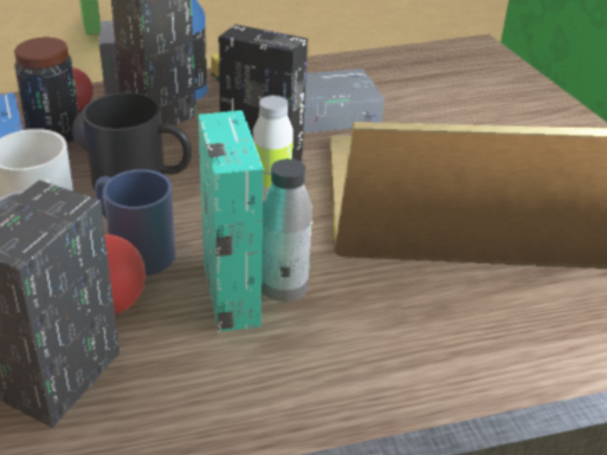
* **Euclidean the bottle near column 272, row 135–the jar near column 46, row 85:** 28.7 centimeters
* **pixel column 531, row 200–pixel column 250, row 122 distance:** 32.8 centimeters
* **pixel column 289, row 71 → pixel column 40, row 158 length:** 28.4 centimeters
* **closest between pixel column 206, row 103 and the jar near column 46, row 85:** The jar near column 46, row 85
